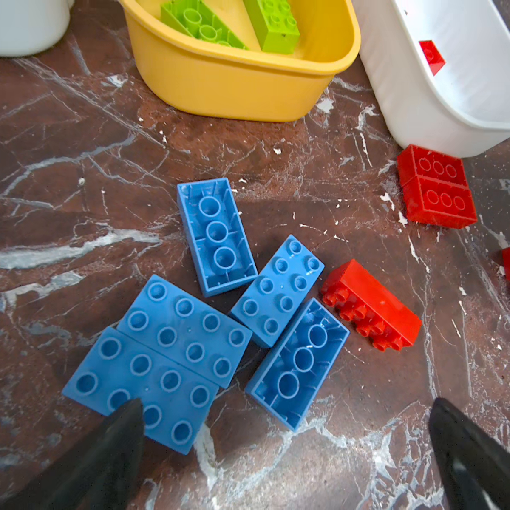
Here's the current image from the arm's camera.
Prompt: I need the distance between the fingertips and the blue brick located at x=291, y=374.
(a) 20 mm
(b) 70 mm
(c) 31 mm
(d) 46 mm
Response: (b) 70 mm

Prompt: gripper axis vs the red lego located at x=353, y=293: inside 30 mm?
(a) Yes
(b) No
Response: (b) No

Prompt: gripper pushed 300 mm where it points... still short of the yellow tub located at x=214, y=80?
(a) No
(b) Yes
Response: (a) No

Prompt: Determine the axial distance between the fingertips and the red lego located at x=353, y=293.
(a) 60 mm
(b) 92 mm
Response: (b) 92 mm

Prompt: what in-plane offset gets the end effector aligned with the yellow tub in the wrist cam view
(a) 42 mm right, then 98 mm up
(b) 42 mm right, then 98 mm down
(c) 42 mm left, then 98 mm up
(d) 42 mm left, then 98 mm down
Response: (c) 42 mm left, then 98 mm up

